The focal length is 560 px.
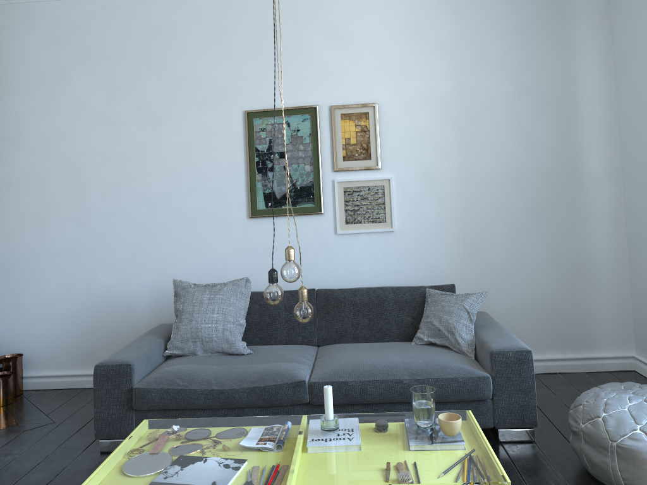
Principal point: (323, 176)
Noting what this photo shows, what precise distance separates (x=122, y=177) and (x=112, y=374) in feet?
5.51

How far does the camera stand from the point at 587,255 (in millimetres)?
4044

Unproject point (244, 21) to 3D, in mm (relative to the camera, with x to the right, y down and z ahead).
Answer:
(-603, -1188, 4262)

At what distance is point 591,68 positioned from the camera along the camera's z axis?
13.5 ft

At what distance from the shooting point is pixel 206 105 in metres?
4.25

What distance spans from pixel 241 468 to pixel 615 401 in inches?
374

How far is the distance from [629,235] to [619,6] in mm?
1638

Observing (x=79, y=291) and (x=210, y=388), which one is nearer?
(x=210, y=388)

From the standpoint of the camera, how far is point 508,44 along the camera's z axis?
13.6 ft

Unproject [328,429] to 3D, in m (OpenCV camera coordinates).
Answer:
(0.02, 0.99, 2.18)

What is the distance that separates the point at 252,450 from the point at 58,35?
909cm

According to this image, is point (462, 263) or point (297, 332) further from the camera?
point (462, 263)

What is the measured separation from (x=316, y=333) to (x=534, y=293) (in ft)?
5.35

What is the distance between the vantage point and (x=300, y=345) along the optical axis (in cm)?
366

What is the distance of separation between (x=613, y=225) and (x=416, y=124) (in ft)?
5.27

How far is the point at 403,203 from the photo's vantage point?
4.13m

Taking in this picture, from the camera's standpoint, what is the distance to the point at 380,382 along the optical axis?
9.59 ft

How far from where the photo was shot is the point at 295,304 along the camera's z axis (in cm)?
375

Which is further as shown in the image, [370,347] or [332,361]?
[370,347]

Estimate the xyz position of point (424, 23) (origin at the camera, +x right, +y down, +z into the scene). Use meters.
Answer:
(0.76, -1.15, 4.18)

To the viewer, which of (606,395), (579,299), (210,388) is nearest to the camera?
(606,395)

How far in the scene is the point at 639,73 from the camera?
12.3 feet

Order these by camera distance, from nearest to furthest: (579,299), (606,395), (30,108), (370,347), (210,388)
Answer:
(606,395) < (210,388) < (370,347) < (579,299) < (30,108)
